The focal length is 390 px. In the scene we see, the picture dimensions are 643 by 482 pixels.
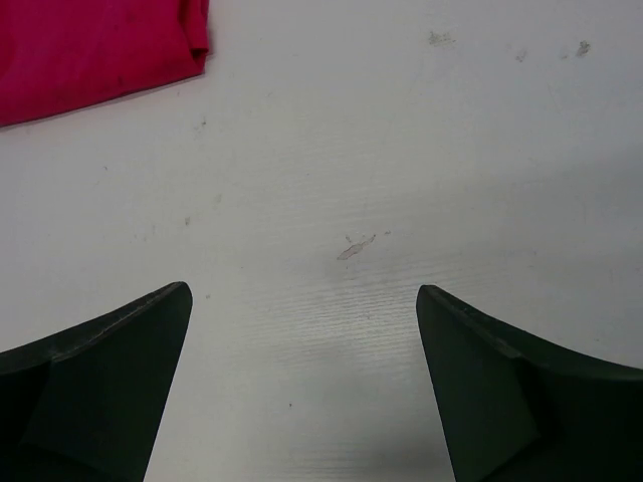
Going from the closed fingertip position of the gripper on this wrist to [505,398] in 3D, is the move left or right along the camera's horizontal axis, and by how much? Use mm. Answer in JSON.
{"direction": "right", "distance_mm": 46}

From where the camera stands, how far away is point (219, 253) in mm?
282

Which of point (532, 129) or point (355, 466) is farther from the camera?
point (532, 129)

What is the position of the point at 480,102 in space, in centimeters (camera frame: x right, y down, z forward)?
(11.0, -9.8, 26.4)

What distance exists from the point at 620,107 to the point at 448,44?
119mm

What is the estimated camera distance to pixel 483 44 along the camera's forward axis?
10.88 inches

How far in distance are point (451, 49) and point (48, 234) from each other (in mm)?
355

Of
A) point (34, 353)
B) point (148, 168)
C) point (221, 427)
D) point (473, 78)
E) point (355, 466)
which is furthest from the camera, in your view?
point (148, 168)

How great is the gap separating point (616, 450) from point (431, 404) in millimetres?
174

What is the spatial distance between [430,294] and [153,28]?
0.321 meters

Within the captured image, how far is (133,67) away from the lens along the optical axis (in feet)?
1.066

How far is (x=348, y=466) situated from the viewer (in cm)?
22.2

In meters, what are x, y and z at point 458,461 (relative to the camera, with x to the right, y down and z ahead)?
(0.040, 0.060, 0.109)

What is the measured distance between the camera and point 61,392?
0.074 m

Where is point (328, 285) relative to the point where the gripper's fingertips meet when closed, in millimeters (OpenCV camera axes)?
(12, 8, 106)

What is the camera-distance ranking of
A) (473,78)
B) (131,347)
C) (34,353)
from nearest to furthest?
(34,353), (131,347), (473,78)

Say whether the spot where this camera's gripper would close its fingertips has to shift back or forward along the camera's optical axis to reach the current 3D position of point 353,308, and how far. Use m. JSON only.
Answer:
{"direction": "forward", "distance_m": 0.098}

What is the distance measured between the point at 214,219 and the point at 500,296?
20.0 cm

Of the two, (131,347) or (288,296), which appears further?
(288,296)

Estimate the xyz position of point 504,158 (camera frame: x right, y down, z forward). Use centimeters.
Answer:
(11.9, -5.7, 24.9)

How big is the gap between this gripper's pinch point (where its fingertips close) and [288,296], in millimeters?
112

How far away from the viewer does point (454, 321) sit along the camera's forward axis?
0.112 metres

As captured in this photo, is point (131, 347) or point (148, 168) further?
point (148, 168)

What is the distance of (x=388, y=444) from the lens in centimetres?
22.0

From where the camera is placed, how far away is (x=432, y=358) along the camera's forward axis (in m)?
0.132

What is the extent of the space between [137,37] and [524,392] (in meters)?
0.372

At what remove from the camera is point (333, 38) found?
0.312 m
